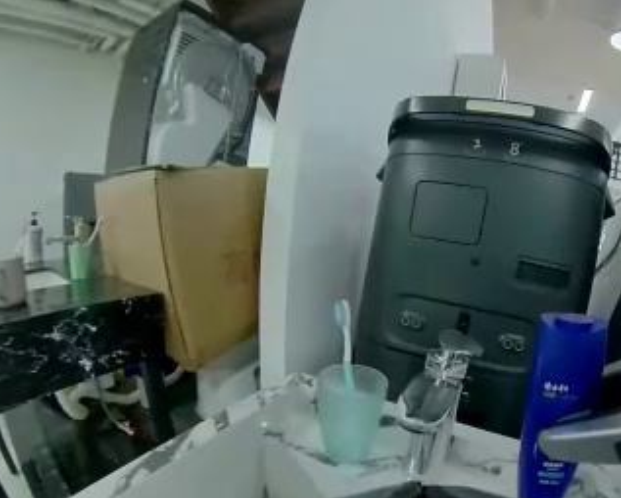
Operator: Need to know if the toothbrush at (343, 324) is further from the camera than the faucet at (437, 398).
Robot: Yep.
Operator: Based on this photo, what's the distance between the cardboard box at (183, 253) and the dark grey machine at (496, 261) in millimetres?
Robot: 666 mm.
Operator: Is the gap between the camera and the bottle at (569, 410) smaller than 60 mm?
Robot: Nope.
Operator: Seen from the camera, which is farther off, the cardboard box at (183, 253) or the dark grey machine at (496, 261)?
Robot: The cardboard box.
